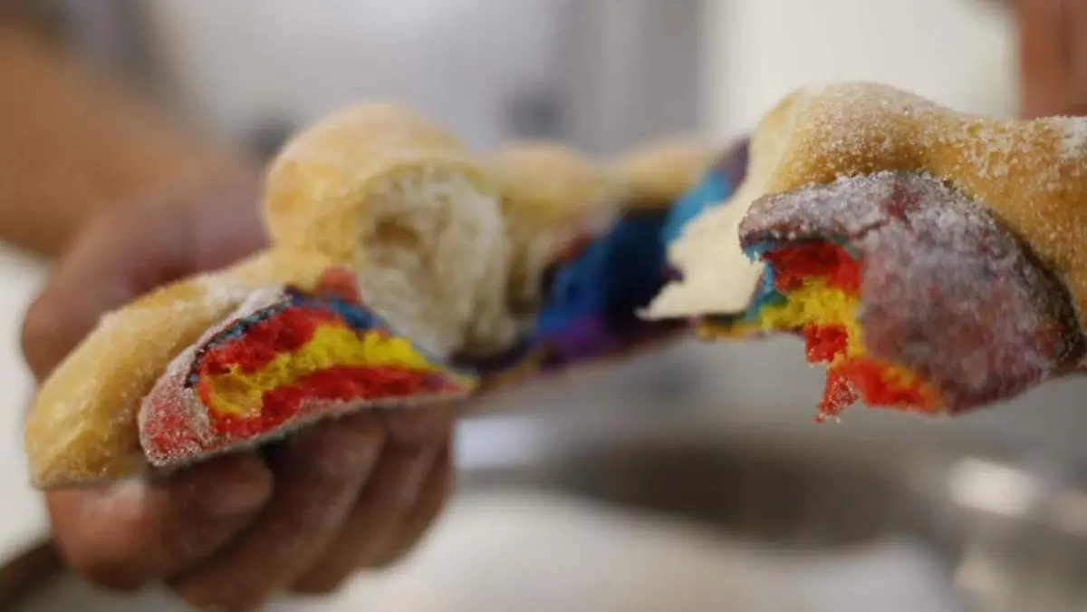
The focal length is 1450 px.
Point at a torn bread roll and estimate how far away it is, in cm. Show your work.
Position in the image: (325, 299)
Opposite edges: (29, 456), (586, 160)
Span in pixels = sqrt((586 - 29)**2 + (456 - 160)**2) = 631 px
Actual span ~ 12.0 cm
Depth = focal length * actual span / span in pixels = 1450 * 12.0 / 631 = 27.6 cm
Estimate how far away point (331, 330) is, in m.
0.26
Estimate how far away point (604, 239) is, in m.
0.33
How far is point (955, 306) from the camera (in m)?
0.21
